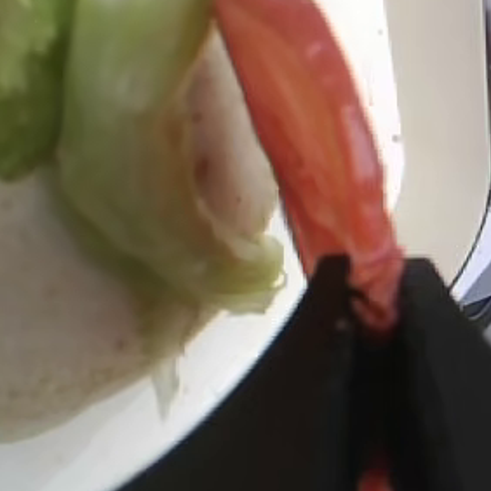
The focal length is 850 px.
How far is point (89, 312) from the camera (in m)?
0.143
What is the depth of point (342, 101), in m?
0.106
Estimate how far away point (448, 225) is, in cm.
24.2
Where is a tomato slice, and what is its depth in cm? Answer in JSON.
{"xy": [309, 136], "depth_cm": 10.8}
